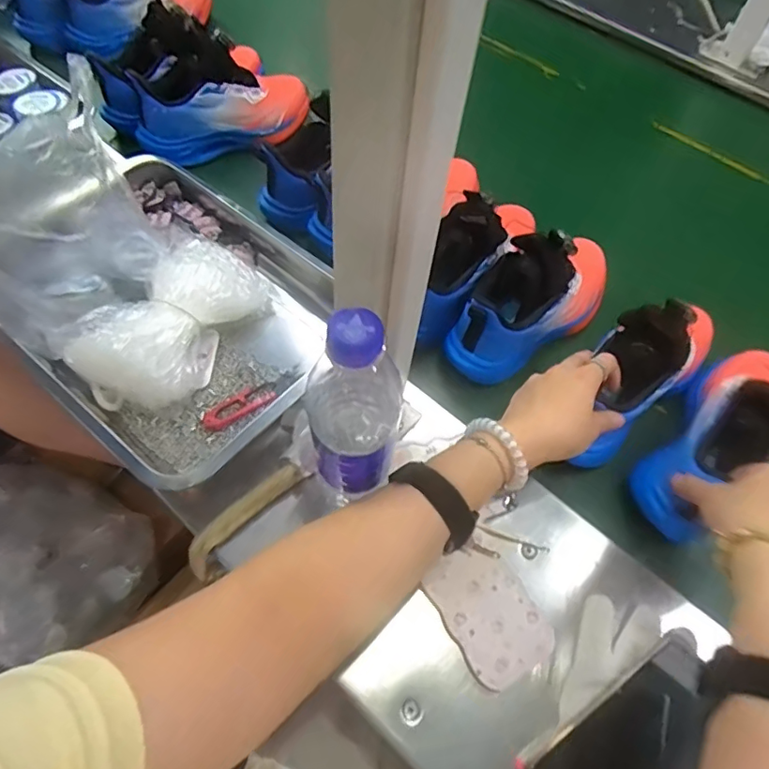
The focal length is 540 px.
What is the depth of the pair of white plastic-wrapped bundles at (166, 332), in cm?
49.6
